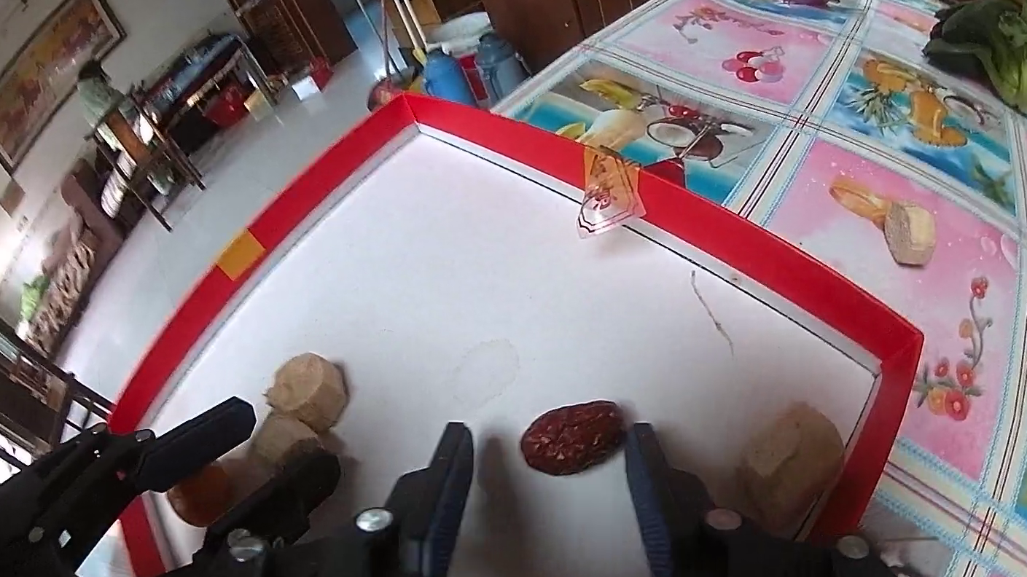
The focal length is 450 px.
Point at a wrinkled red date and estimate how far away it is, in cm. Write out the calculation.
Position in the image: (572, 438)
Endpoints: (522, 451), (623, 426)
Span in the image = √((623 − 522)² + (451 − 426)²) = 104 px
True span ≈ 2.9 cm
Depth = focal length × true span / span in the image = 450 × 2.9 / 104 = 12.5 cm
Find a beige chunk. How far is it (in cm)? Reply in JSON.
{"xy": [908, 227], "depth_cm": 12.7}
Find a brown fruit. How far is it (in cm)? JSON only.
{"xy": [199, 497], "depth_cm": 12.1}
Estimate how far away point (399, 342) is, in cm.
16.3
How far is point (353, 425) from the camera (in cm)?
14.8
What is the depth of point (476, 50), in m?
1.327
